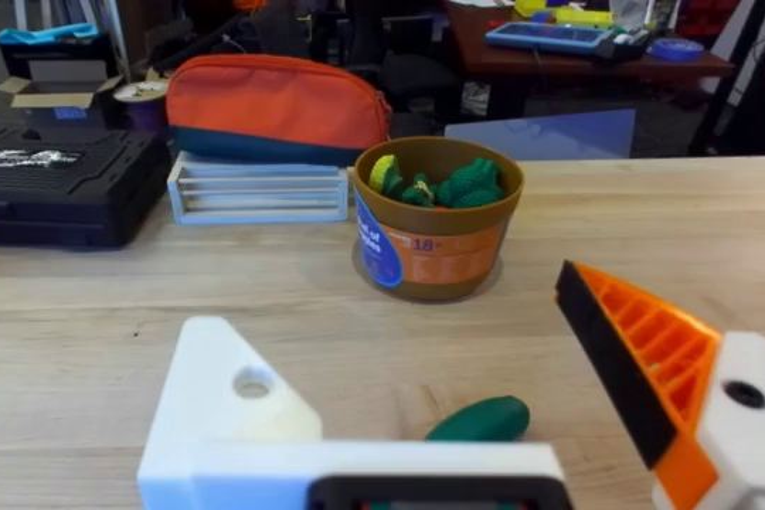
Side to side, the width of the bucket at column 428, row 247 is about 0.119 meters.
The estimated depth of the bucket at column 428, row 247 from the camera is 0.404 meters.
